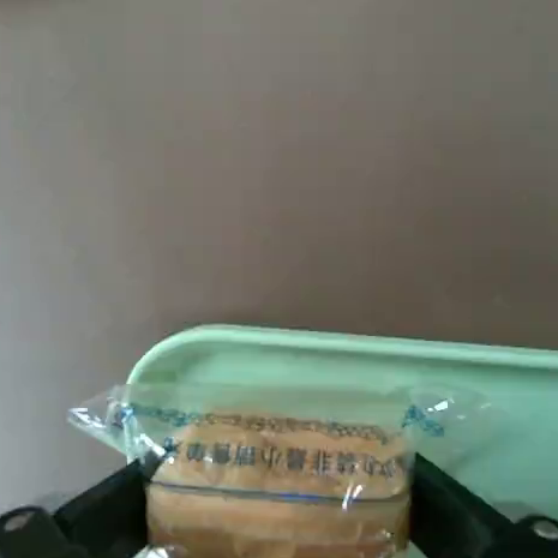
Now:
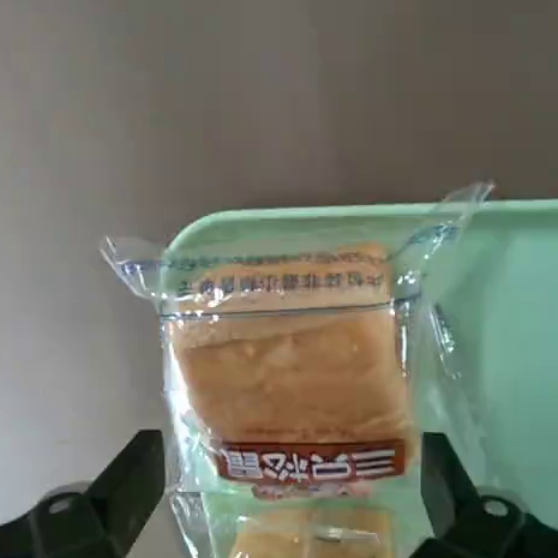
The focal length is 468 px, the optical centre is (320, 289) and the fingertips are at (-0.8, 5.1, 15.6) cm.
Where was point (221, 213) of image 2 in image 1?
[207, 329]
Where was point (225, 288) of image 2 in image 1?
[218, 457]
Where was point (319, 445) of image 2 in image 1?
out of view
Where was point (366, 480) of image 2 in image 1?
out of view
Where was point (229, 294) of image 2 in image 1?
[223, 466]
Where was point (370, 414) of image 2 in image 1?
out of view
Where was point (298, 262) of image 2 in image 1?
[306, 431]
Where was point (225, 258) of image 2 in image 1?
[220, 415]
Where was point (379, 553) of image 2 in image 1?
out of view
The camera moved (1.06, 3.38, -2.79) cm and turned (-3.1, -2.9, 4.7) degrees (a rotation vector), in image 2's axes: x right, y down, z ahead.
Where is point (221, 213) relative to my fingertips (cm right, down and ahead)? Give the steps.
Match in image 1: (207, 329)
Lens distortion: small
With the camera's turn undone = (207, 329) rotated by (3.1, 2.9, -4.7) degrees = (235, 311)
Parallax in y = 311 - 213 = 98 px
Pixels from centre = 311 - 289 = 22 px
Depth = (focal length * move down - pixels from centre * move ahead) / parallax = (468 * 3.38 - 22 * (-2.79)) / 98 = (1581.84 - (-61.38)) / 98 = 1643.22 / 98 = 16.8 cm
Right of the camera = (x - centre x) * depth / focal length = (221 - 320) * 16.8 / 468 = -3.6 cm
Down from the camera = (y - centre y) * depth / focal length = (213 - 289) * 16.8 / 468 = -2.7 cm
Offset = (right, down, depth) - fingertips = (-3.6, -2.7, 16.8) - (-0.8, 5.1, 15.6) = (-2.8, -7.8, 1.2) cm
If I closed now, would that point be between the fingertips? no
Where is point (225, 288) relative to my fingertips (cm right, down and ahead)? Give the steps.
Match in image 1: (218, 457)
Lens distortion: small
With the camera's turn undone = (218, 457) rotated by (3.1, 2.9, -4.7) degrees = (257, 434)
Parallax in y = 434 - 288 = 146 px
Pixels from centre = 434 - 289 = 145 px
Depth = (focal length * move down - pixels from centre * move ahead) / parallax = (468 * 3.38 - 145 * (-2.79)) / 146 = (1581.84 - (-404.55)) / 146 = 1986.39 / 146 = 13.6 cm
Right of the camera = (x - centre x) * depth / focal length = (225 - 320) * 13.6 / 468 = -2.8 cm
Down from the camera = (y - centre y) * depth / focal length = (288 - 289) * 13.6 / 468 = 0.0 cm
Offset = (right, down, depth) - fingertips = (-2.8, 0.0, 13.6) - (-0.8, 5.1, 15.6) = (-2.0, -5.1, -2.0) cm
If I closed now, would that point be between the fingertips? no
